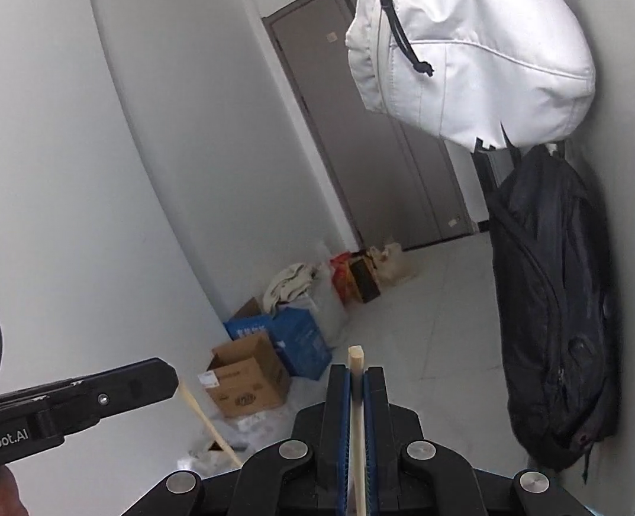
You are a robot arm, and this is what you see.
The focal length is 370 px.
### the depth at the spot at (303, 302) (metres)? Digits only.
1.60

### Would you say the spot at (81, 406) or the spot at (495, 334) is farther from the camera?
spot at (495, 334)

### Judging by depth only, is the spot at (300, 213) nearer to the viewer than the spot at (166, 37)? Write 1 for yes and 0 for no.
0

